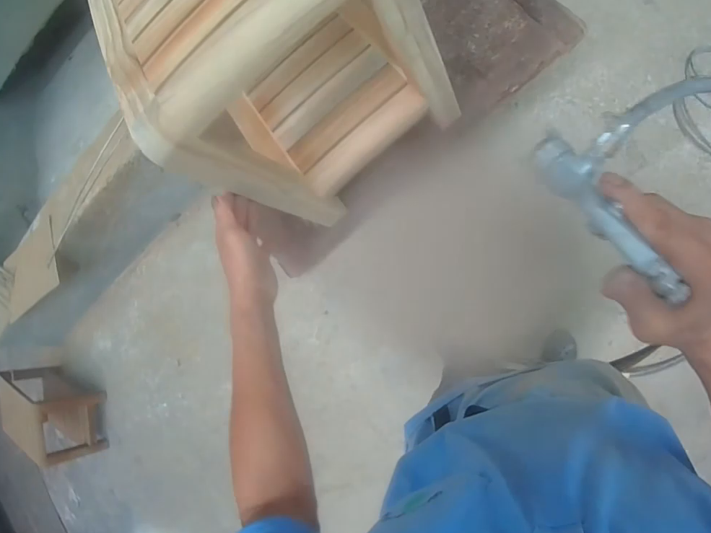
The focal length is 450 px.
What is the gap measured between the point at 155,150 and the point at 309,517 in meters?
0.36

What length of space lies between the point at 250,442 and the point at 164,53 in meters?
0.38

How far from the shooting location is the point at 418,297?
1397 millimetres

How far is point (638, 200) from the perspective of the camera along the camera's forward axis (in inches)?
7.95

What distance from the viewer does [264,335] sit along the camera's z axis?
17.28 inches

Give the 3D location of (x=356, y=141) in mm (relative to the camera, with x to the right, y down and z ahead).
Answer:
(-3, -185, 646)

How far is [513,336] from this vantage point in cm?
135.4

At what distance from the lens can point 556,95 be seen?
1.26 m

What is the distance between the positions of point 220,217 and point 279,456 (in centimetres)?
25.4

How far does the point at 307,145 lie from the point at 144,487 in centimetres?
209.9

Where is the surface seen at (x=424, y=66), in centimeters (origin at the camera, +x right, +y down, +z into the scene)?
(8.0, -25.9, 52.8)

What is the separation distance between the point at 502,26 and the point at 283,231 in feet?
1.86

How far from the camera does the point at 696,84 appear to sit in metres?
0.19

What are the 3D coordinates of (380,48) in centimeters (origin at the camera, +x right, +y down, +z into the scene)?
(2.7, -34.9, 65.3)

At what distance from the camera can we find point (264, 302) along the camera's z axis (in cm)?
45.3

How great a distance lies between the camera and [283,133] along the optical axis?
0.69 metres

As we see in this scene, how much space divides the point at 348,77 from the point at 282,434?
1.730 feet

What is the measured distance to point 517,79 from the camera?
69.5 centimetres
